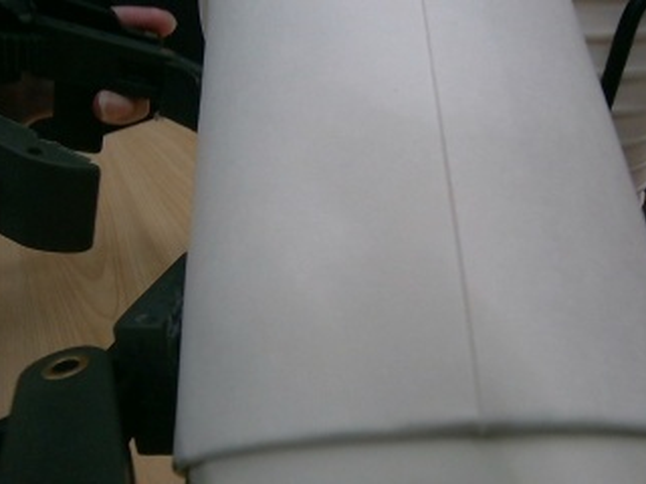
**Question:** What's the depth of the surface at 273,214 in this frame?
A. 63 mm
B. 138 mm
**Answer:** A

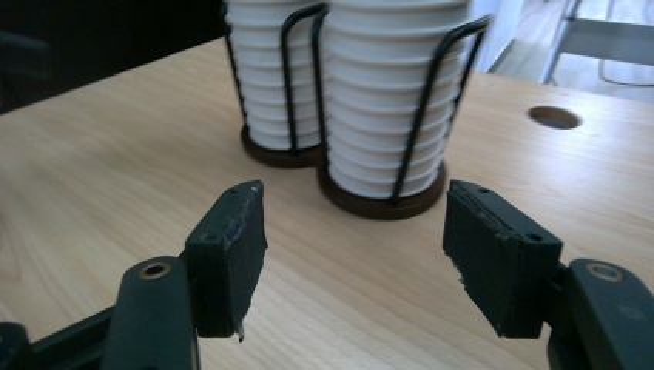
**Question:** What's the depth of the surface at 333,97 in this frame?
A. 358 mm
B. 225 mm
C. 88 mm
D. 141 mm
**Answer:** B

